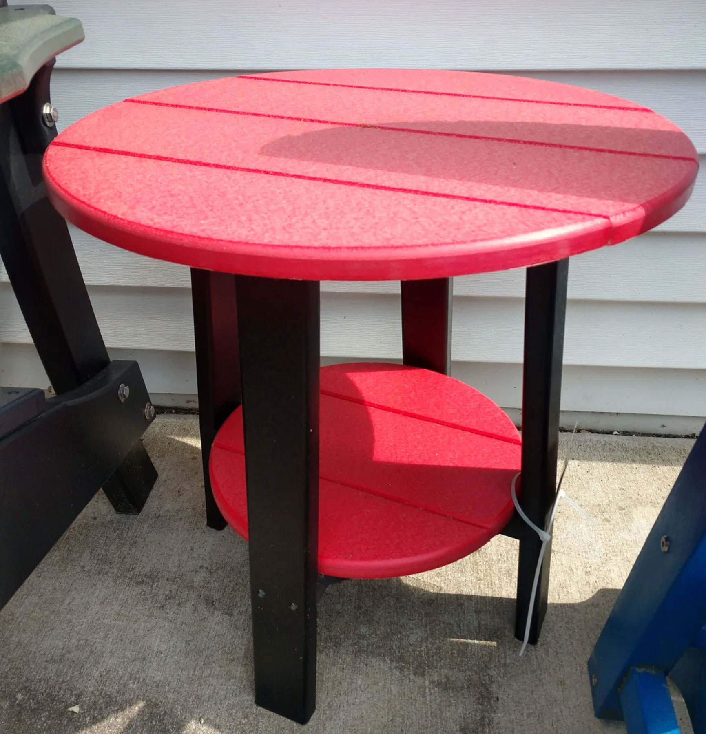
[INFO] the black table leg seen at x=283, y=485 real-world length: 370 mm
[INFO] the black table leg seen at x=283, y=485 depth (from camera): 968 mm
